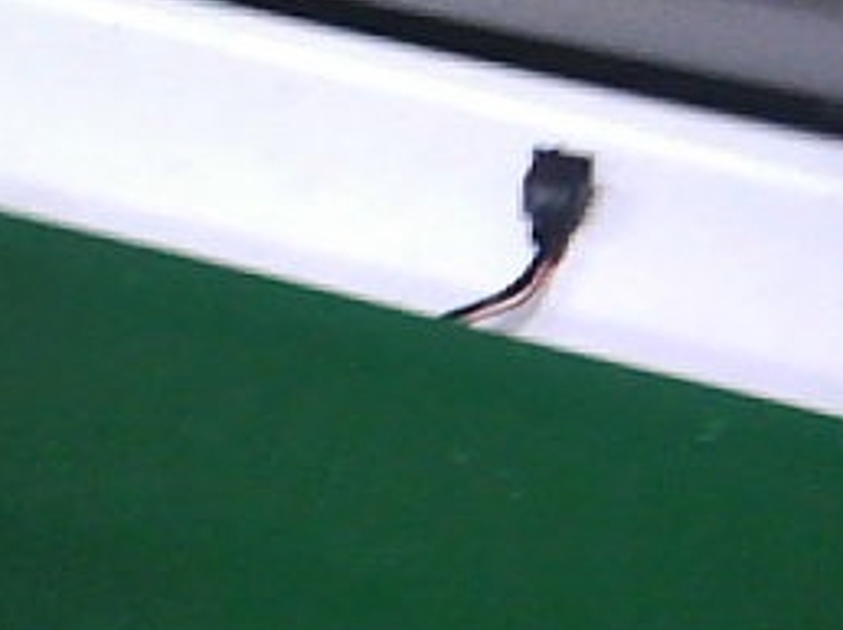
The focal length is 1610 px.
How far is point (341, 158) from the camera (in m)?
0.54
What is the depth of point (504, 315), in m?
0.49
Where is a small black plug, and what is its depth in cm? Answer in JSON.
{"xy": [560, 177], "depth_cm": 51.1}
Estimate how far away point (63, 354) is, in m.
0.41
